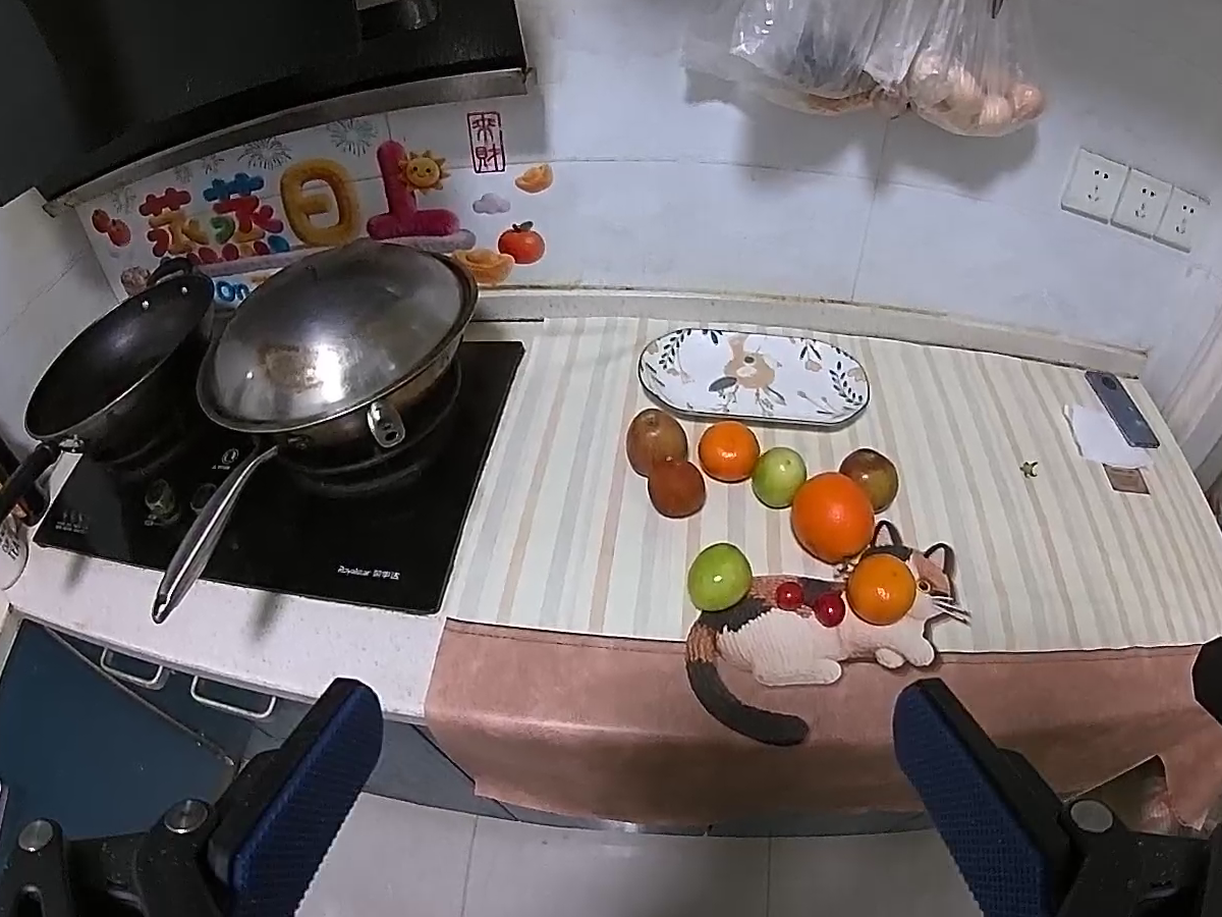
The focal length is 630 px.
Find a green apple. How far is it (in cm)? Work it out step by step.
Pixel: (780, 473)
Edges: (760, 501), (794, 451)
Size in pixels = √((794 - 760)² + (501 - 451)²) = 60 px
True size ≈ 6.0 cm
Depth = focal length × true size / size in pixels = 630 × 6.0 / 60 = 63.0 cm
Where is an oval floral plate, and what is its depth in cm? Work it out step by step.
Pixel: (701, 371)
Edges: (640, 366), (869, 387)
Size in pixels = √((869 - 640)² + (387 - 366)²) = 230 px
True size ≈ 28.1 cm
Depth = focal length × true size / size in pixels = 630 × 28.1 / 230 = 77.0 cm
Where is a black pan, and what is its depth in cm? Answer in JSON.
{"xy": [112, 380], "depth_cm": 70.2}
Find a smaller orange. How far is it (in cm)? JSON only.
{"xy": [882, 588], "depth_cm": 51.7}
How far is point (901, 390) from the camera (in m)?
0.745
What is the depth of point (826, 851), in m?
1.073
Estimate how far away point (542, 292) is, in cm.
81.6
